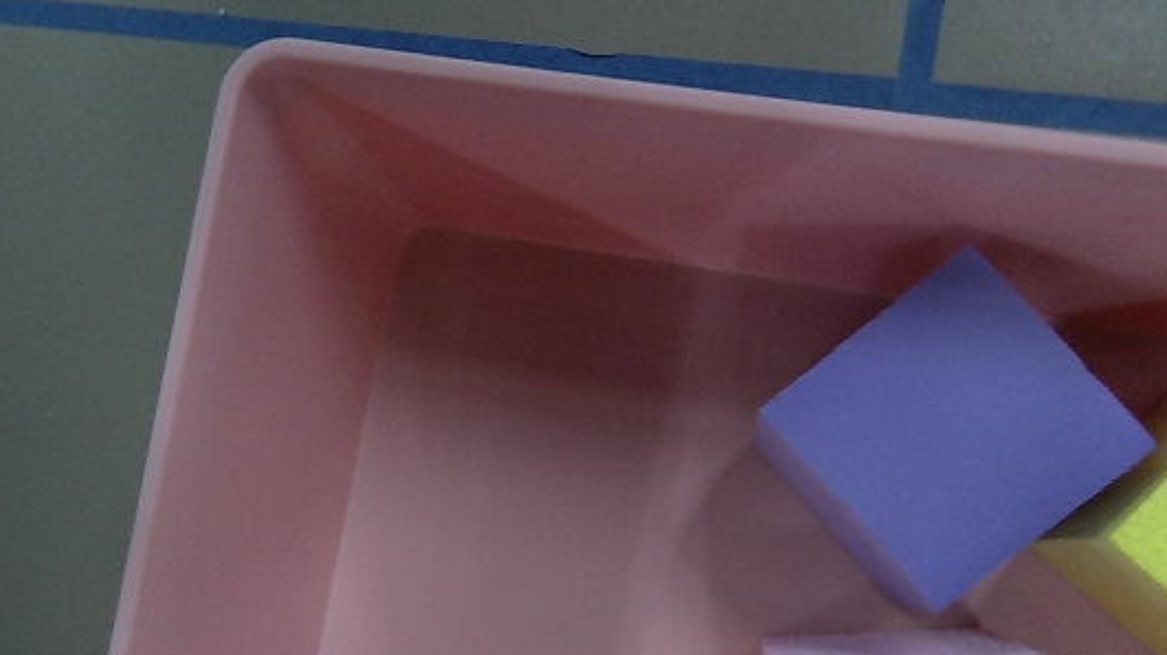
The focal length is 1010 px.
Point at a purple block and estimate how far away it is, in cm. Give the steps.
Pixel: (950, 431)
Edge pixels: (865, 328), (1033, 540)
Apparent size = sqrt((1033 - 865)^2 + (540 - 328)^2) = 270 px
Actual size ≈ 6.2 cm
Distance = focal length * actual size / apparent size = 1010 * 6.2 / 270 = 23.2 cm
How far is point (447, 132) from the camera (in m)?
0.25
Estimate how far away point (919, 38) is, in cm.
29.5
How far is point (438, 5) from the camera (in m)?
0.33
